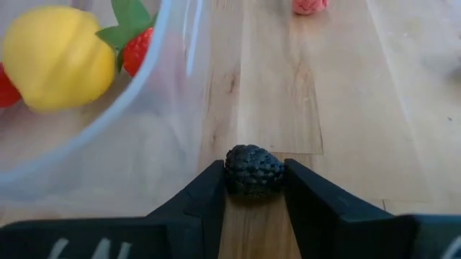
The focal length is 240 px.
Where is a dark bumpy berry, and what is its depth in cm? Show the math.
Location: (253, 171)
Edges: (254, 144), (254, 197)
Size in pixels = 197 − 144 = 53 px
Real size ≈ 2.2 cm
Distance = focal length × real size ÷ size in pixels = 240 × 2.2 ÷ 53 = 10.0 cm
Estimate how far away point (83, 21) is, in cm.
10.0
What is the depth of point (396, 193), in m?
0.111
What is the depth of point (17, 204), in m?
0.107
